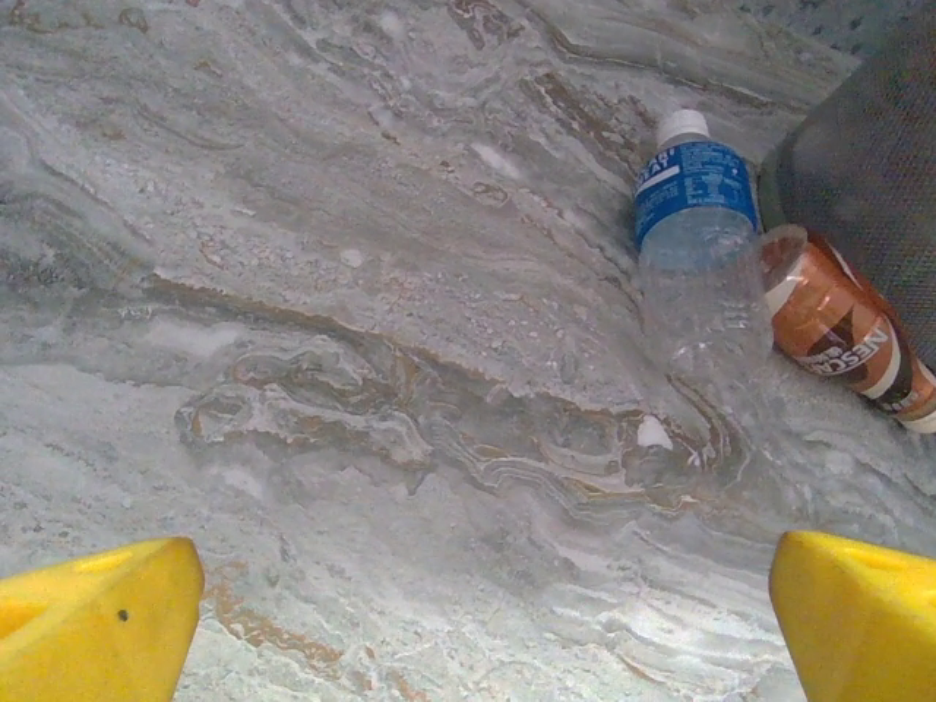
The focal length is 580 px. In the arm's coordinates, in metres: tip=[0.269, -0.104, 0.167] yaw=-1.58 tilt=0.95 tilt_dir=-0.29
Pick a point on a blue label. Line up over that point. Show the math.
Blue label: at (699, 182)
Going straight down, the gripper lands at: (341, 603)
Offset right in the image ≈ 0.159 m
Offset up in the image ≈ 0.206 m
Image right, in the arm's axes = (cos(yaw), sin(yaw)) = (cos(-1.58), sin(-1.58)) = (-0.009, -1.000)
Image up, in the arm's axes = (-sin(yaw), cos(yaw)) = (1.000, -0.009)
Move = offset right × image right + offset up × image up = 0.159 × (-0.009, -1.000) + 0.206 × (1.000, -0.009) = (0.205, -0.161) m
Target = tip + move = (0.269, -0.104) + (0.205, -0.161) = (0.474, -0.265) m
Length of the move = √(0.205² + (-0.161)²) = 0.261 m
Lined up to begin with (within 0.02 m)? 0.261 ≥ 0.02, so no
